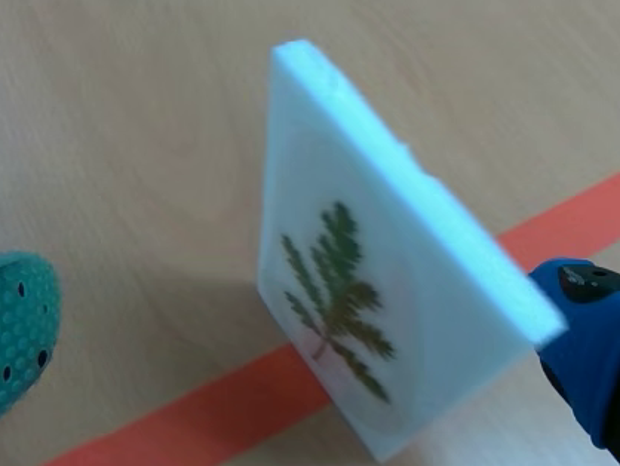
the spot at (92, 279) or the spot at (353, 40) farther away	spot at (353, 40)
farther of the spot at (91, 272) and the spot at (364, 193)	spot at (91, 272)
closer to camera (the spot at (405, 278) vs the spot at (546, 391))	spot at (405, 278)
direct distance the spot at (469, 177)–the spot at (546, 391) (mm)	74
